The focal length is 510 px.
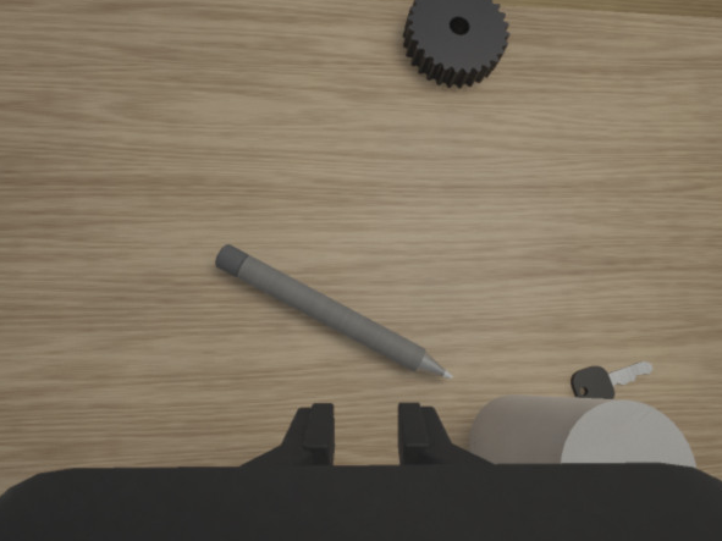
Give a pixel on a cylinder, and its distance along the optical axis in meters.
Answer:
[576,432], 0.150 meters

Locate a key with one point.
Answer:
(605, 380)

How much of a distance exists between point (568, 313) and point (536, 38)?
5.96 inches

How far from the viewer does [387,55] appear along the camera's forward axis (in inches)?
10.50

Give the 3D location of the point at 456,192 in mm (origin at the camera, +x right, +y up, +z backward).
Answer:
(48, 39, -254)

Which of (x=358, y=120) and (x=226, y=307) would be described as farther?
(x=358, y=120)

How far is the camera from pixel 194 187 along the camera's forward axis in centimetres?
24.0

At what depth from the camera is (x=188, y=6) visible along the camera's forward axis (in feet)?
0.852

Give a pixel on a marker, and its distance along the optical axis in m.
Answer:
(328, 310), 0.222 m

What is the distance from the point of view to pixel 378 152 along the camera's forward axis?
25.4cm

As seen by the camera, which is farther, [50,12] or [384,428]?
[50,12]

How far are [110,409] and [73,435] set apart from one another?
1.7 cm

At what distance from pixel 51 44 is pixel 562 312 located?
277 millimetres

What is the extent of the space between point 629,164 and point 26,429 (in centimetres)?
31.0

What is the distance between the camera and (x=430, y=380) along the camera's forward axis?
23.3cm

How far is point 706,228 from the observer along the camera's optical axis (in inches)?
10.48

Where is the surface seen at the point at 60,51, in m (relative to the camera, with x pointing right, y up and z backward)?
(-0.144, 0.104, -0.247)

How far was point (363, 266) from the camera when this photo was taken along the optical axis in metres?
0.241

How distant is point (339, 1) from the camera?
270 millimetres

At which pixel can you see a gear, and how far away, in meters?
[447, 48], 0.255 meters

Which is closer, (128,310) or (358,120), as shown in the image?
(128,310)
